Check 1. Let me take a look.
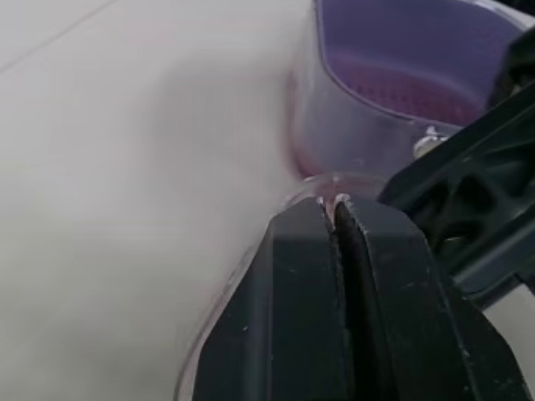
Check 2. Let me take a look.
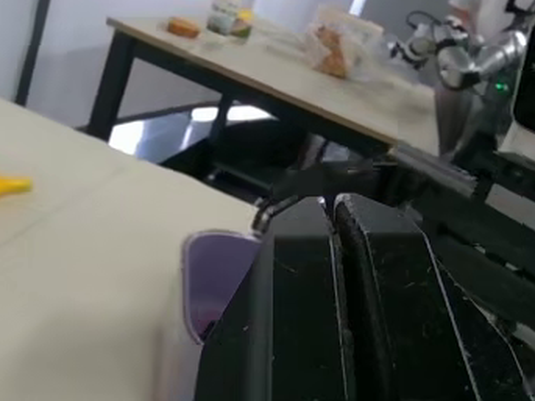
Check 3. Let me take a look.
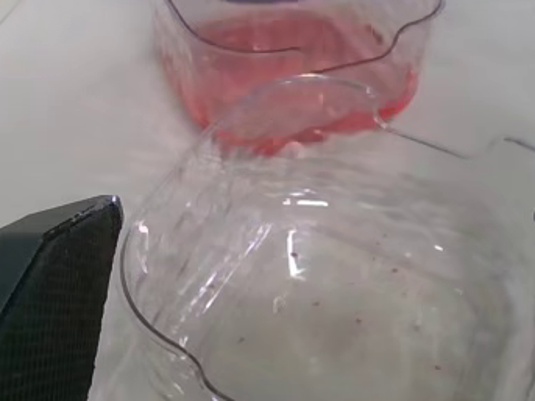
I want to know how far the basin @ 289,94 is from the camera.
30.2 cm
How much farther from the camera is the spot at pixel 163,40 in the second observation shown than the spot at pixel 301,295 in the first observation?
123.0 cm
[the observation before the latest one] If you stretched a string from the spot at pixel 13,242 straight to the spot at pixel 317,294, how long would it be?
44.3 cm
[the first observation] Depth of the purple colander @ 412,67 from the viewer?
42.2 cm
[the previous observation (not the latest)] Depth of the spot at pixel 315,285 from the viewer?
6.9 cm
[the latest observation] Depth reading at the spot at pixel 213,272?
28.8 cm
